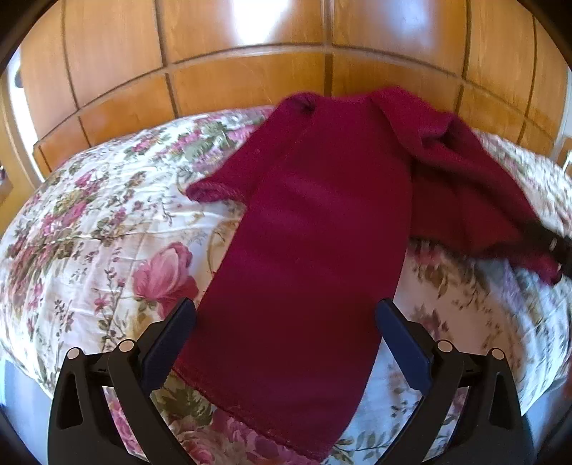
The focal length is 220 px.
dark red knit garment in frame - 1.
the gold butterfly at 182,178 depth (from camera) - Gold butterfly not visible.
